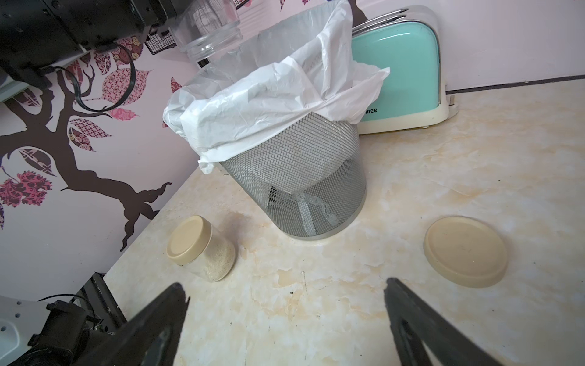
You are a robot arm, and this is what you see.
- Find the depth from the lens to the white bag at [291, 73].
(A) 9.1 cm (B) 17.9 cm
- B
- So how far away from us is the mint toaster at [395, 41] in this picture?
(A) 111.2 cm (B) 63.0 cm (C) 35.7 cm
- C
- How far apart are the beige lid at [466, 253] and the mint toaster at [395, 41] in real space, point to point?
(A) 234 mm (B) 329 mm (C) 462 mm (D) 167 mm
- B
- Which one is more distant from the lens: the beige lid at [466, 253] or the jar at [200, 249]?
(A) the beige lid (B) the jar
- B
